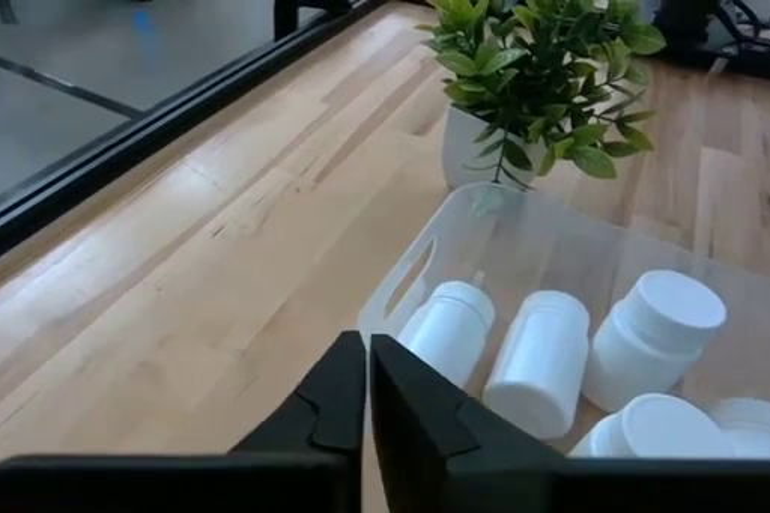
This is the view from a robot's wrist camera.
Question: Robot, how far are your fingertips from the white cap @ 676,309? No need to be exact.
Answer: It measures 18 centimeters.

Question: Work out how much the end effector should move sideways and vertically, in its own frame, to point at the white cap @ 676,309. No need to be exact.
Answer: It's 15 centimeters right and 3 centimeters down.

